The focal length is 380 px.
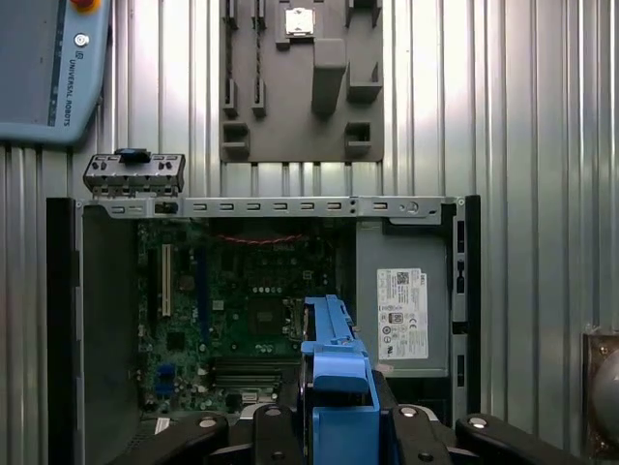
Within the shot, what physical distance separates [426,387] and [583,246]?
1.041ft

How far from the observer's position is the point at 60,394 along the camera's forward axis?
12.34 inches

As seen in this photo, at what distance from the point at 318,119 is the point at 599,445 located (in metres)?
0.55

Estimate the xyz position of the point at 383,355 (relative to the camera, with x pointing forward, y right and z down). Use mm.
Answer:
(327, 63, 101)

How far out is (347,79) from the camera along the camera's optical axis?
472 mm

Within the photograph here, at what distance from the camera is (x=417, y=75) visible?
1.605 feet

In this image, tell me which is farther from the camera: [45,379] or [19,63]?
[45,379]

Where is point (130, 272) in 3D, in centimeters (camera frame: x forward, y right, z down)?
(44.5, -21.0, 4.1)

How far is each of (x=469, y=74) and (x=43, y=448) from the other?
0.73 metres

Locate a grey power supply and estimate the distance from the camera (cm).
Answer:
(402,291), 32.8 cm

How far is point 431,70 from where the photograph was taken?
19.27 inches

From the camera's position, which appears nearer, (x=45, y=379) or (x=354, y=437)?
(x=354, y=437)

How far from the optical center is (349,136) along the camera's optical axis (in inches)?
18.53

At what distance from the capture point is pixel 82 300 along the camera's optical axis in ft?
1.05

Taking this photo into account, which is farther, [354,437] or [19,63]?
[19,63]

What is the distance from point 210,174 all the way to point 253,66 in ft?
0.48

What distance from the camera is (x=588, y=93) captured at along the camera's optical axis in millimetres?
491

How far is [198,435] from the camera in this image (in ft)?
0.32
